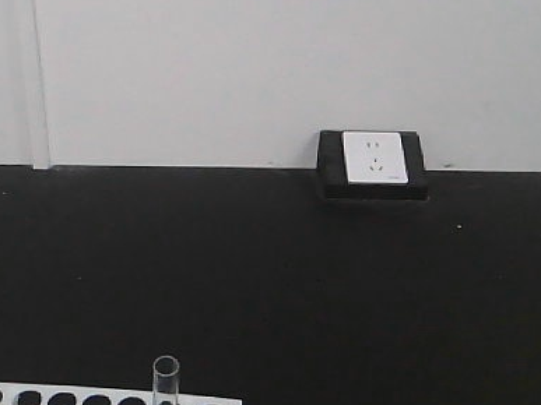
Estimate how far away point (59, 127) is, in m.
1.068
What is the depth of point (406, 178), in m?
0.992
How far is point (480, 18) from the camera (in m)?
0.984
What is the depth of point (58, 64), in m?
1.023
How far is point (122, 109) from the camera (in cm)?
105.4
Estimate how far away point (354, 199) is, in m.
0.990
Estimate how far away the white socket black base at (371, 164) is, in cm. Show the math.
Actual size: about 10.5 cm
Edges: (371, 130), (371, 199)
Size in pixels = 199 - 130 = 69 px
Focal length: about 690 px
Depth = focal length * actual size / size in pixels = 690 * 10.5 / 69 = 105.0 cm
